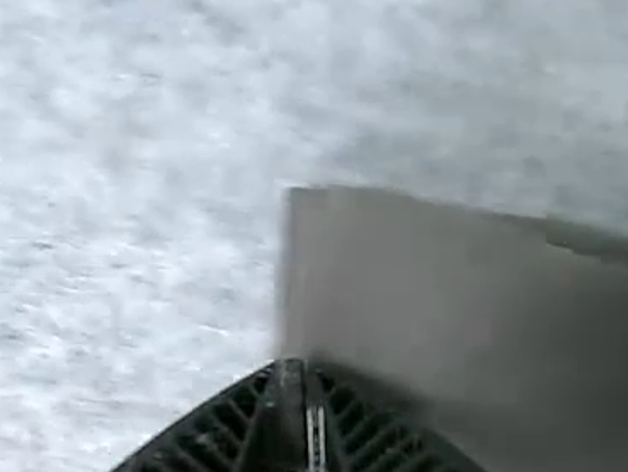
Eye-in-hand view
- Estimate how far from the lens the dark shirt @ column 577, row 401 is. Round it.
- 0.15 metres
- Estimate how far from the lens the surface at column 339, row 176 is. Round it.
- 0.14 metres
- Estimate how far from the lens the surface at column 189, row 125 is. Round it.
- 0.14 metres
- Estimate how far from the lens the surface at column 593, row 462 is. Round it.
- 0.15 metres
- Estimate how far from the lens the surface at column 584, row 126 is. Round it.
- 0.14 metres
